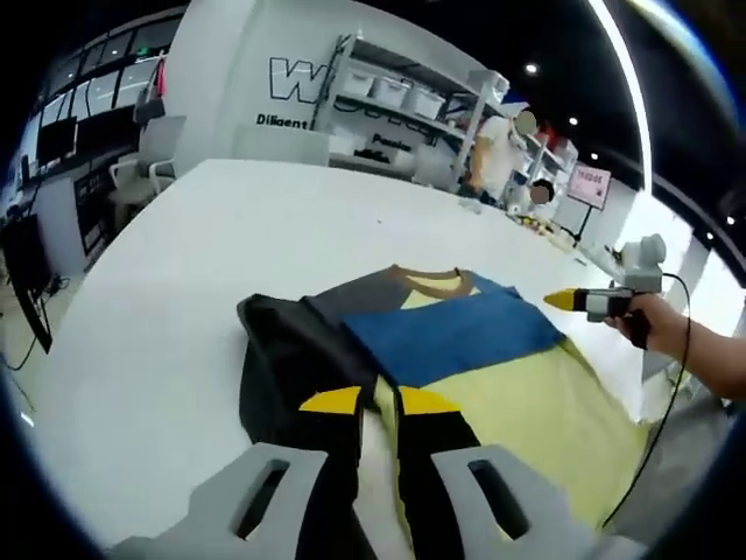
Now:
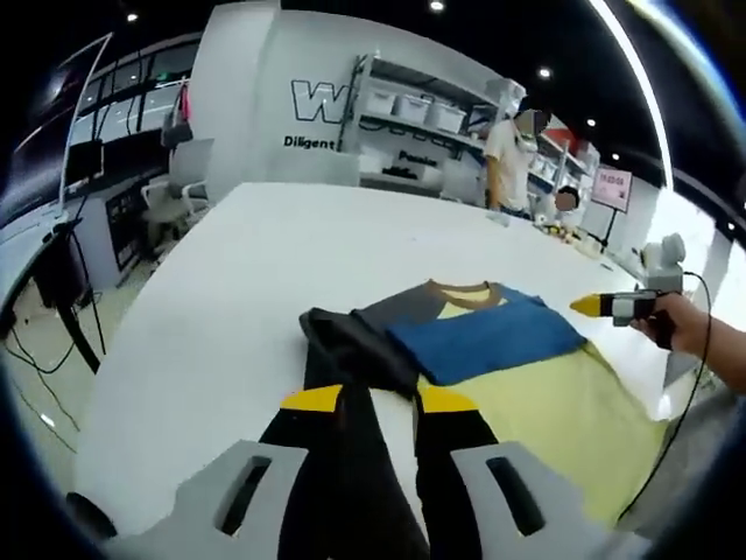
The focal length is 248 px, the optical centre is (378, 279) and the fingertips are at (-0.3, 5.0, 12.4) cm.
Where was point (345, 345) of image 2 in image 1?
[289, 340]
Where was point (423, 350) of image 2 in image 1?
[383, 346]
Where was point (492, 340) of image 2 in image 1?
[463, 333]
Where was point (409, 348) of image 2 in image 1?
[367, 343]
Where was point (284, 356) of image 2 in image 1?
[225, 351]
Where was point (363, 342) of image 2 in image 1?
[311, 335]
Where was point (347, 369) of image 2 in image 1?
[291, 369]
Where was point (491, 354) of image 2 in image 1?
[462, 348]
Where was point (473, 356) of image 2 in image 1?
[442, 352]
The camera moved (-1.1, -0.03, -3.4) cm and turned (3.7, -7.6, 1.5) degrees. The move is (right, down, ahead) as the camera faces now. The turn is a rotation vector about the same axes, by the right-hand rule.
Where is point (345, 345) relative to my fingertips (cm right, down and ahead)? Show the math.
In image 1: (289, 340)
Lens distortion: too large to triangulate
Estimated depth ≈ 20.7 cm
Right of the camera ≈ -2.8 cm
Down from the camera ≈ 5.7 cm
Offset = (right, down, depth) − fingertips = (-2.8, 5.7, 20.7) − (-0.3, 5.0, 12.4) = (-2.5, 0.7, 8.3) cm
Between the fingers? no
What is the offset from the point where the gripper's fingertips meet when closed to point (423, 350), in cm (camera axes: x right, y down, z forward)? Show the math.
In image 1: (383, 346)
Lens distortion: too large to triangulate
Estimated depth ≈ 23.1 cm
Right of the camera ≈ 4.4 cm
Down from the camera ≈ 6.9 cm
Offset = (right, down, depth) − fingertips = (4.4, 6.9, 23.1) − (-0.3, 5.0, 12.4) = (4.7, 1.9, 10.7) cm
Between the fingers? no
